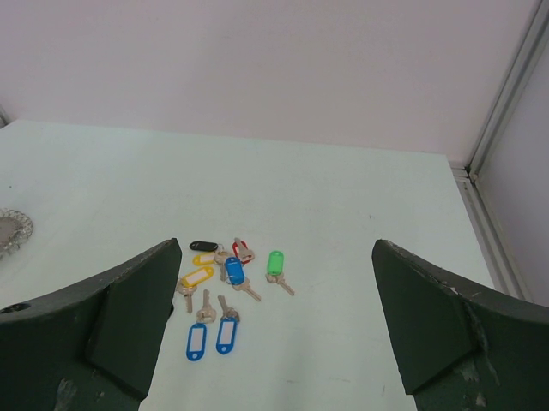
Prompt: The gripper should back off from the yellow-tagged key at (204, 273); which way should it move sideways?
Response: right

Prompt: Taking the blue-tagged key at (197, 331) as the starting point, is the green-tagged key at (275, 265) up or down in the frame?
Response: up

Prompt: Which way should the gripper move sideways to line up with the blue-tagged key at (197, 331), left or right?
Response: left

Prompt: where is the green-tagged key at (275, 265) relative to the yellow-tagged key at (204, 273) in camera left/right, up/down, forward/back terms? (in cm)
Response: right by 10.4 cm / up by 1.1 cm / forward by 1.0 cm

